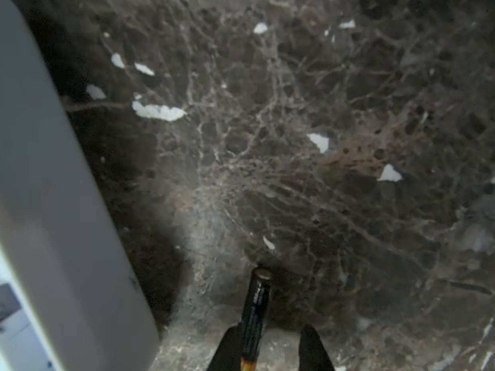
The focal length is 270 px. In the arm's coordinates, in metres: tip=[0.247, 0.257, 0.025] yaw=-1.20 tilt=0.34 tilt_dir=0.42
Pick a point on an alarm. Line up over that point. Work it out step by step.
Alarm: pixel (13, 172)
Going straight down, the gripper lands at: (269, 324)
Error right in the image ≈ -0.062 m
Error up in the image ≈ 0.058 m
Image right, in the arm's axes = (cos(yaw), sin(yaw)) = (cos(-1.20), sin(-1.20)) = (0.362, -0.932)
Image up, in the arm's axes = (-sin(yaw), cos(yaw)) = (0.932, 0.362)
Move = error right × image right + error up × image up = -0.062 × (0.362, -0.932) + 0.058 × (0.932, 0.362) = (0.032, 0.079) m
Target = tip + move = (0.247, 0.257) + (0.032, 0.079) = (0.279, 0.336) m
Distance to move = √(0.032² + 0.079²) = 0.085 m
Lined up to begin with (within 0.02 m)? 0.085 ≥ 0.02, so no
